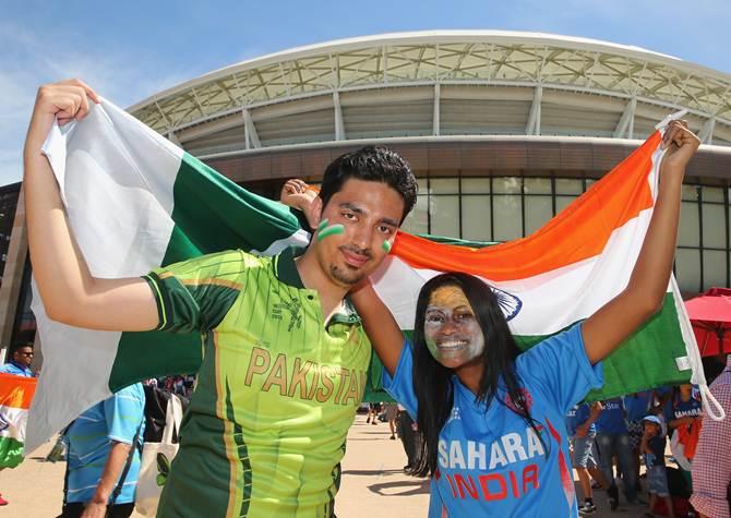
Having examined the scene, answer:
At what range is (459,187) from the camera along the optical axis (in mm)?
27812

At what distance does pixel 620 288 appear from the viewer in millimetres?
3299

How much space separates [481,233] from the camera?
90.3 ft

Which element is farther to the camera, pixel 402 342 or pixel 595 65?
pixel 595 65

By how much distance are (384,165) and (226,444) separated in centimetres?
106

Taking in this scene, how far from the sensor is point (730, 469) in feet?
13.8

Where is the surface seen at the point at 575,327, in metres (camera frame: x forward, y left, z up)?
(2.69, -0.85, -0.28)

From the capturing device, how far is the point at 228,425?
204 centimetres

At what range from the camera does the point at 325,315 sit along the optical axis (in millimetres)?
2305

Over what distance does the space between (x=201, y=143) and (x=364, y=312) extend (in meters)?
40.2

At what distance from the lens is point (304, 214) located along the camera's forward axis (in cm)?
329

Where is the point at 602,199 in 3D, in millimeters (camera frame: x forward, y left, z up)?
(3496, -1256, 318)

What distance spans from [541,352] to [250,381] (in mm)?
1262

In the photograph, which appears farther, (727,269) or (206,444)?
(727,269)

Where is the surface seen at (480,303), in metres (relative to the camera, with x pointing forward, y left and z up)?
(2.72, -0.47, -0.18)

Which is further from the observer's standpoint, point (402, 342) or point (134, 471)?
point (134, 471)

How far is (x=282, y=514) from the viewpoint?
2.02m

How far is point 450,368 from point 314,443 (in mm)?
779

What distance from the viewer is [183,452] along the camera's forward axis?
2.14 meters

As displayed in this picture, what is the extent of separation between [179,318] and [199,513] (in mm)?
592

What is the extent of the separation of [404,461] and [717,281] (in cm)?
2087

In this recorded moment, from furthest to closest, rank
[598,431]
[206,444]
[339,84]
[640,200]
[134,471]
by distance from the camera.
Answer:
[339,84] > [598,431] > [134,471] > [640,200] > [206,444]

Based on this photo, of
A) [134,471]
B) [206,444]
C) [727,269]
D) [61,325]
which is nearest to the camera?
[206,444]
